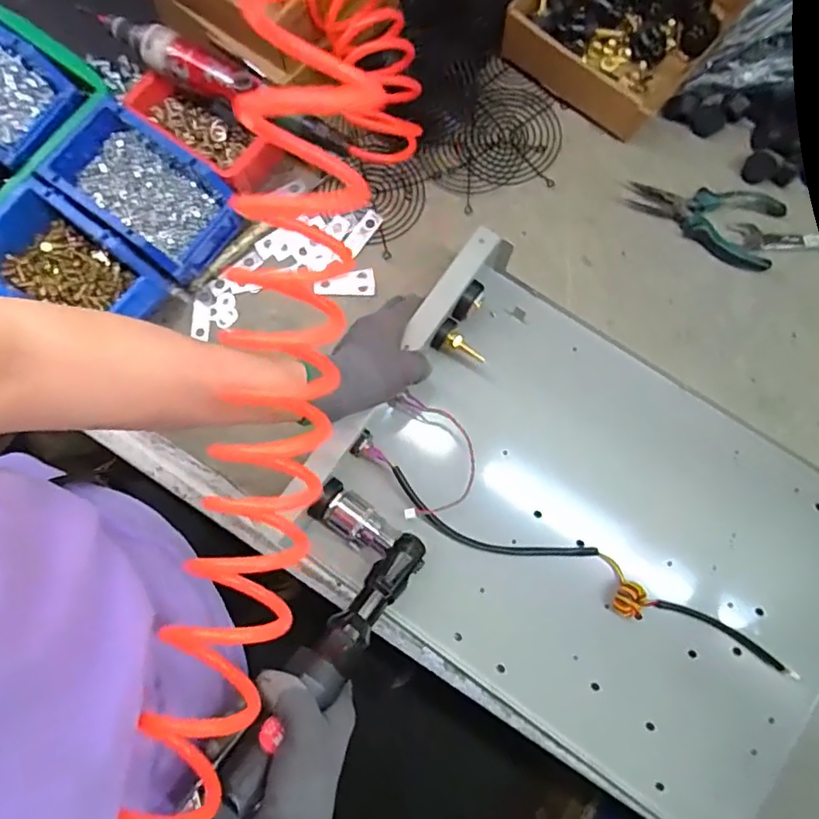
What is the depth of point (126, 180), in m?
0.515
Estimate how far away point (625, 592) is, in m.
0.464
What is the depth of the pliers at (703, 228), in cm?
55.6
